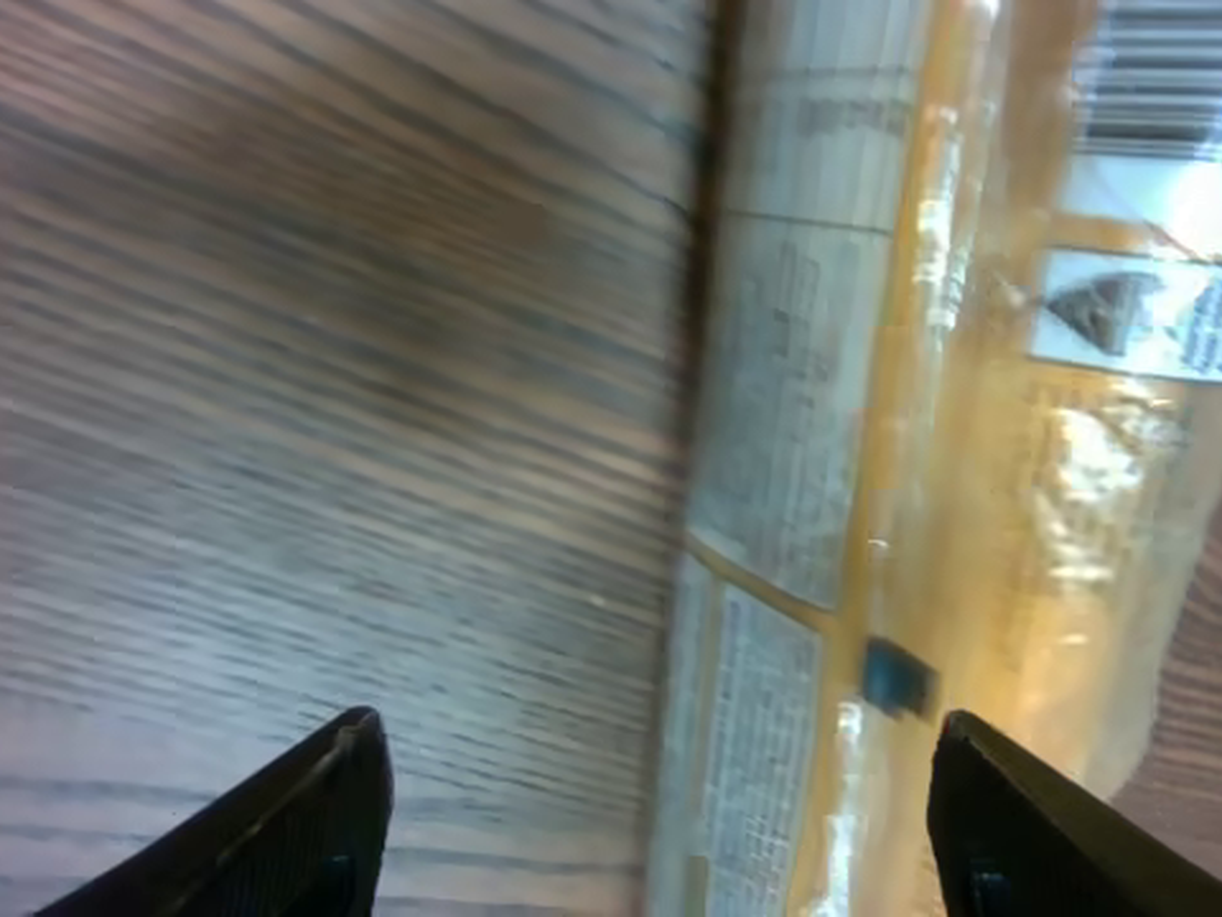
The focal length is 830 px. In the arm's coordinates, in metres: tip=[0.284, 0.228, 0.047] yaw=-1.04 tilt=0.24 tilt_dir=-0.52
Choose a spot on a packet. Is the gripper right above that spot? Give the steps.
Packet: pixel (968, 459)
Going straight down, the gripper lands at: (595, 559)
Offset right in the image ≈ 0.052 m
Offset up in the image ≈ 0.024 m
Image right, in the arm's axes = (cos(yaw), sin(yaw)) = (cos(-1.04), sin(-1.04)) = (0.506, -0.862)
Image up, in the arm's axes = (-sin(yaw), cos(yaw)) = (0.862, 0.506)
Move = offset right · image right + offset up · image up = 0.052 · (0.506, -0.862) + 0.024 · (0.862, 0.506) = (0.047, -0.033) m
Goal = tip + move = (0.284, 0.228) + (0.047, -0.033) = (0.331, 0.195) m
Length of the move = √(0.047² + (-0.033)²) = 0.057 m
Lined up (within 0.02 m)? 0.057 ≥ 0.02, so no
